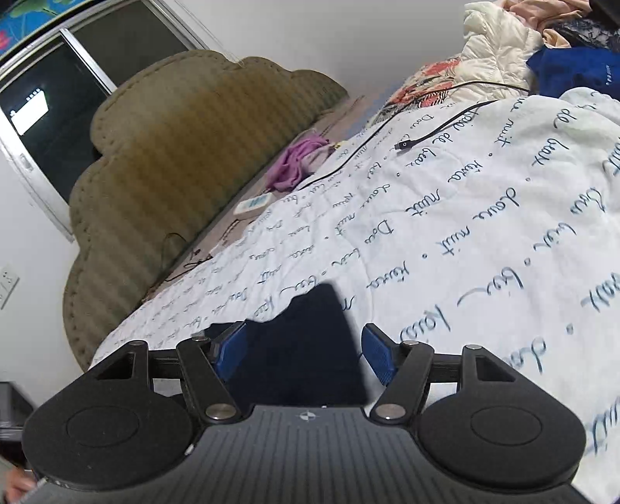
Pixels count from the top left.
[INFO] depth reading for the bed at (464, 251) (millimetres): 213
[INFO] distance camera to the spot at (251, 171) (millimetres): 1297
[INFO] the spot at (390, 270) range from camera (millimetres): 255
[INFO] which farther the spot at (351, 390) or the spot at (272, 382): spot at (272, 382)
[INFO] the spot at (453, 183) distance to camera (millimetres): 267
